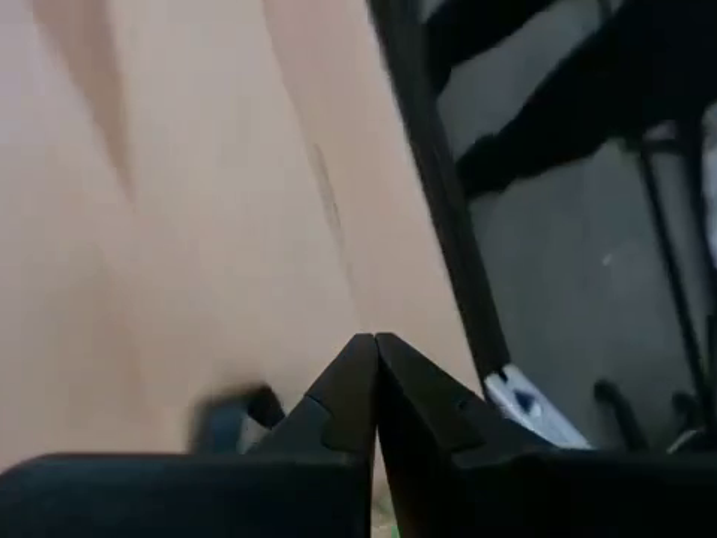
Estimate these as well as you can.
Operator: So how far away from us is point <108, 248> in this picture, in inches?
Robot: 6.7
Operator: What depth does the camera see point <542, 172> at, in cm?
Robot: 27.6
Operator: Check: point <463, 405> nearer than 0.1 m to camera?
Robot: Yes
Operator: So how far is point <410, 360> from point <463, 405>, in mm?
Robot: 20
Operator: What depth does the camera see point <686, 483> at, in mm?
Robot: 36
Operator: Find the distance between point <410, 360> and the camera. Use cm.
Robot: 9.0
